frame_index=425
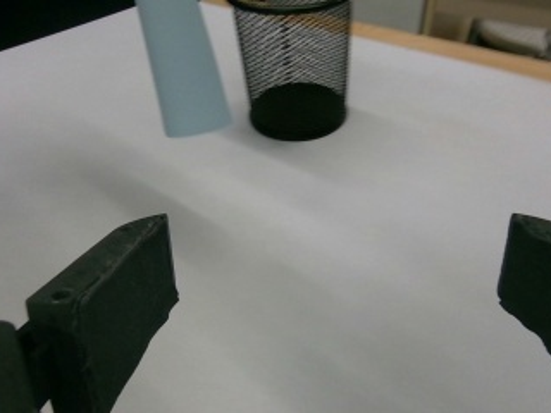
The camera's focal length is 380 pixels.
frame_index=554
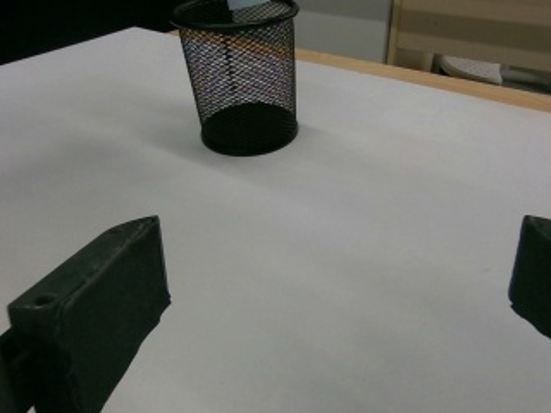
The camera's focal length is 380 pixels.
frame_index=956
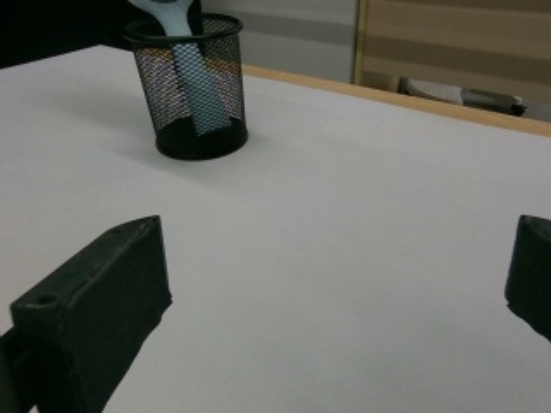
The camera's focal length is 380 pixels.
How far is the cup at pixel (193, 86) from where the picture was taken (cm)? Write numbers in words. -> Twenty-eight centimetres
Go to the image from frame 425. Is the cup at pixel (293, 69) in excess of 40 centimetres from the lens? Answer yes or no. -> No
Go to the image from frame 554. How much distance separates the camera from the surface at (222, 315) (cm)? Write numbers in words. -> Eighteen centimetres
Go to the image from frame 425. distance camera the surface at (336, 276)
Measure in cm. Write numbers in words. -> Twenty centimetres
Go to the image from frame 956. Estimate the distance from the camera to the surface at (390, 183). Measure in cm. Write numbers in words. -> Twenty-eight centimetres
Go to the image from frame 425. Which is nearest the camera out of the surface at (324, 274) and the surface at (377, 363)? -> The surface at (377, 363)
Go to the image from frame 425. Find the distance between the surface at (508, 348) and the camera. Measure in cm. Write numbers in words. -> Sixteen centimetres
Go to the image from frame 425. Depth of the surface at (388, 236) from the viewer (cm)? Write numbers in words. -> Twenty-one centimetres
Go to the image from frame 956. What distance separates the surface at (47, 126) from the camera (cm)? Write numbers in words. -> Thirty-nine centimetres
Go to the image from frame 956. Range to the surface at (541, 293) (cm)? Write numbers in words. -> Eight centimetres
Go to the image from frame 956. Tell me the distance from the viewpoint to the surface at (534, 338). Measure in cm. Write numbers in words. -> Seventeen centimetres
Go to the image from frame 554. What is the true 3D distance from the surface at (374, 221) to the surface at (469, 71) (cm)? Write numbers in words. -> One hundred eighty centimetres
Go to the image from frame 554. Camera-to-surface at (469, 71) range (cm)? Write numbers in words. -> One hundred sixty-eight centimetres
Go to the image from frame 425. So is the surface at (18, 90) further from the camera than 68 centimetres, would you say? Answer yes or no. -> No
